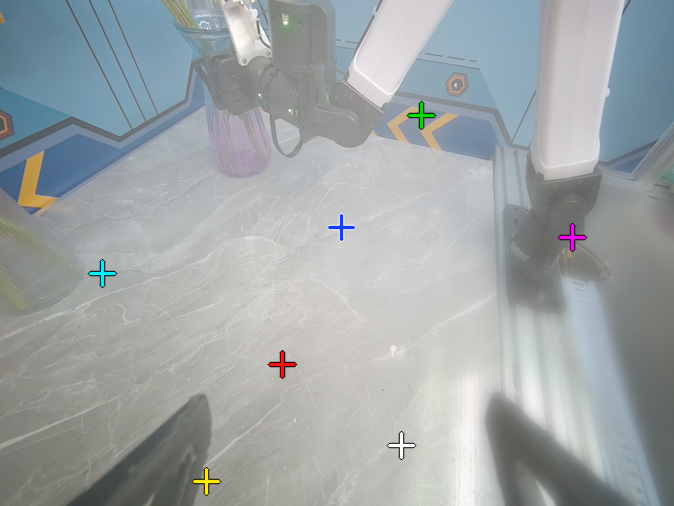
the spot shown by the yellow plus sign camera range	259 millimeters
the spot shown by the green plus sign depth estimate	655 millimeters
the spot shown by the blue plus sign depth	460 millimeters
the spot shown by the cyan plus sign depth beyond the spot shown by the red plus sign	75 millimeters
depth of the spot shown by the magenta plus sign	354 millimeters
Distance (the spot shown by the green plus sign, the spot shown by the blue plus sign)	381 millimeters
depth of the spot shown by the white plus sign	275 millimeters
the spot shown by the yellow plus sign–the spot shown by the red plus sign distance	111 millimeters
